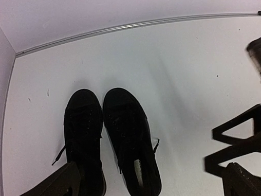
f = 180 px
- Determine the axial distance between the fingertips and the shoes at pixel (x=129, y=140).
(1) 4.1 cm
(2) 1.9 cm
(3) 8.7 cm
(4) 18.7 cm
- (4) 18.7 cm
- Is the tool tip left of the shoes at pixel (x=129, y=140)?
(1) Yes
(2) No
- (2) No
